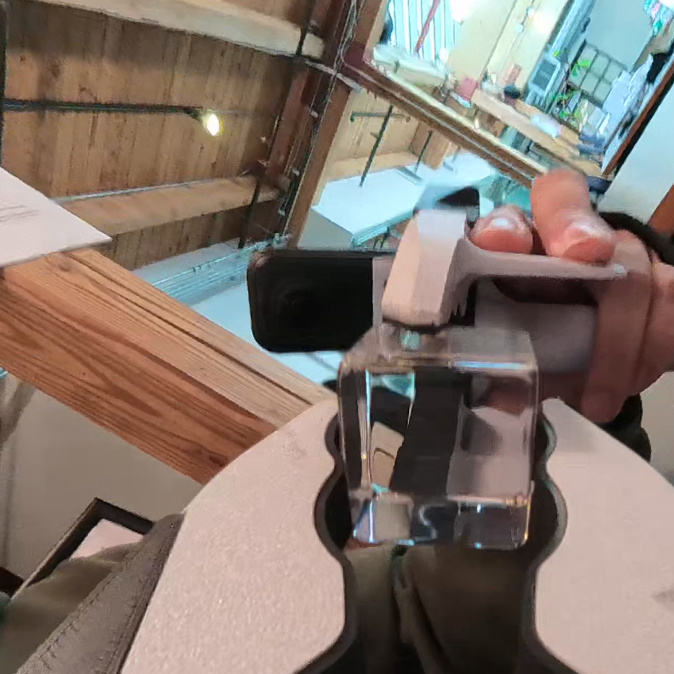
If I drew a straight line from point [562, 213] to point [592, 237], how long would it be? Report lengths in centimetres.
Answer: 2.4 cm
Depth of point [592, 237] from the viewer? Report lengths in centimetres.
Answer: 14.2 cm
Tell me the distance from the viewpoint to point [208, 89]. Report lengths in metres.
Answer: 4.779 m
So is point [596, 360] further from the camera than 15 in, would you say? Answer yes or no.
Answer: no
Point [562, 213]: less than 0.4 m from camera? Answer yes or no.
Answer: yes
